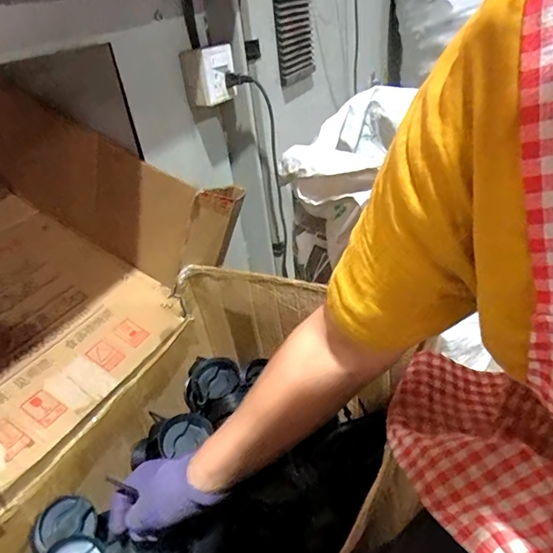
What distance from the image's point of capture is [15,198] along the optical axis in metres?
0.797

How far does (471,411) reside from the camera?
44.9 cm

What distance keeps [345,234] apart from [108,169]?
1.410 feet

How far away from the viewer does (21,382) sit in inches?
23.37

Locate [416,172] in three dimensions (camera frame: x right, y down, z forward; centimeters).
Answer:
(7.9, -5.9, 24.7)

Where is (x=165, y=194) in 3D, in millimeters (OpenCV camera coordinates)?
(-172, -127, 677)

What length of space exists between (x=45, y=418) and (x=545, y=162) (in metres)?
0.614

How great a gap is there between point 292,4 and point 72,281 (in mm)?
636

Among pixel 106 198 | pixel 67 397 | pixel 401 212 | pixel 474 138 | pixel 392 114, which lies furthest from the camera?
pixel 106 198

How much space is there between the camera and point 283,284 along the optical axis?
0.666 meters

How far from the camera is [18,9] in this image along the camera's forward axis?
1.472 feet

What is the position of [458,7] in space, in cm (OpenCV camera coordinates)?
(47.7, -70.6, 114.9)

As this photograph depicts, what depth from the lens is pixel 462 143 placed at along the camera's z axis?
8.47 inches

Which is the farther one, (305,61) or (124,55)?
(305,61)

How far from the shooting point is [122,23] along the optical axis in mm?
586

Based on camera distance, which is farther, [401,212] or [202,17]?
[202,17]

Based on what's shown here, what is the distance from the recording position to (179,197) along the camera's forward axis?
2.217ft

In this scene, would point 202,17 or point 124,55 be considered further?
point 202,17

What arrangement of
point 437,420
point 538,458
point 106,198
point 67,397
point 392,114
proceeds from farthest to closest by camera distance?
point 106,198 → point 392,114 → point 67,397 → point 437,420 → point 538,458

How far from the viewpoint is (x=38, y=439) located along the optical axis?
0.551 metres

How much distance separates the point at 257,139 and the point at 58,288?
441 millimetres

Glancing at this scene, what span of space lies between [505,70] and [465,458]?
272mm

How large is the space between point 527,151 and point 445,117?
4.5 centimetres
